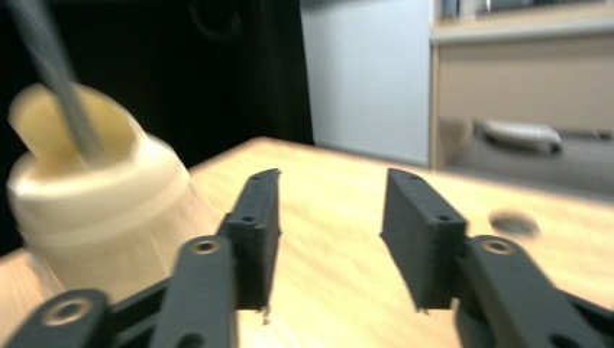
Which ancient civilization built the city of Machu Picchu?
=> Machu Picchu was built by the Inca civilization.
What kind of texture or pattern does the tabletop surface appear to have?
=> The tabletop appears to have a light wood-grain pattern.
What's the depth to the point at column 87, row 196? (in cm)
=> I'd estimate 22.2 centimetres.
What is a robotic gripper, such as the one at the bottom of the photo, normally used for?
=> A robotic gripper is normally used for grasping and moving objects.
What distance separates pixel column 561, row 264 from the camera? (in cm)
=> 30.2 centimetres, roughly.
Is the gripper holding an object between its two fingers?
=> No, there is nothing held between the two fingers.
How far from the camera would you say pixel column 161, row 163 is? (in cm)
=> Approximately 25.6 centimetres.
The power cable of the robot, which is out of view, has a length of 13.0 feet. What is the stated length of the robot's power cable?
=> The stated length of the power cable is 13.0 feet.
whats closer to the camera pixel column 65, row 142 or pixel column 497, row 147
=> Should be pixel column 65, row 142.
